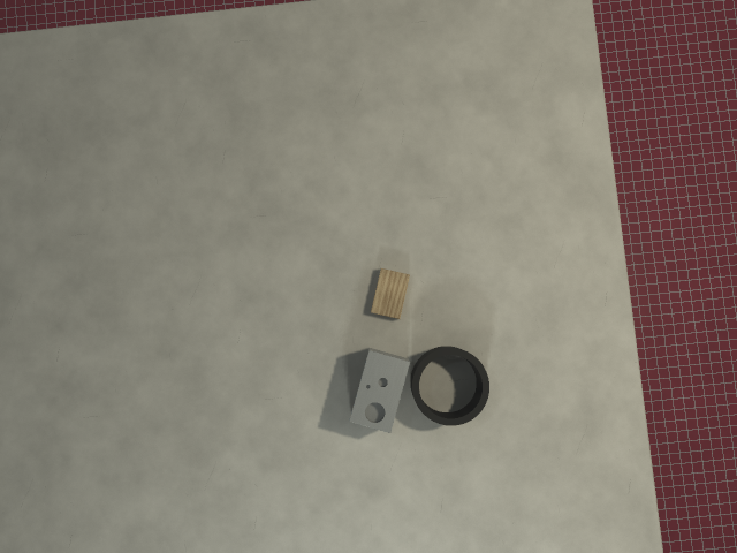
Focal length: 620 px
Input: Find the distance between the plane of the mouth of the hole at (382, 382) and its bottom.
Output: 0.9 cm
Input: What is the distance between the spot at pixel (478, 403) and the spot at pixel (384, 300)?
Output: 17.1 cm
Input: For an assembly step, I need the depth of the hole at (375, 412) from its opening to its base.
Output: 1.3 cm
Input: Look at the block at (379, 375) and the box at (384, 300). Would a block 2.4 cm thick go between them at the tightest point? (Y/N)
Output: Y
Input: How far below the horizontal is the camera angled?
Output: 86 deg
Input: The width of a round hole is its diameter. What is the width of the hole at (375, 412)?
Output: 2.4 cm
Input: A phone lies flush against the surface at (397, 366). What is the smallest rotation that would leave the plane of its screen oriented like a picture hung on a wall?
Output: 89 deg
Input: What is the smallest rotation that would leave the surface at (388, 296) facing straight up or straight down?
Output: 0 deg
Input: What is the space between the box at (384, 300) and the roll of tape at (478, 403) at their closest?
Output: 5.4 cm
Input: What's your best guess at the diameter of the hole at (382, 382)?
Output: 1.1 cm
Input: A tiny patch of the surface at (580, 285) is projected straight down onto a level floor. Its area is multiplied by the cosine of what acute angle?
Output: 0 deg
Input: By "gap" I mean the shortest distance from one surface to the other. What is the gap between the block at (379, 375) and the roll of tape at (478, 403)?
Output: 0.9 cm
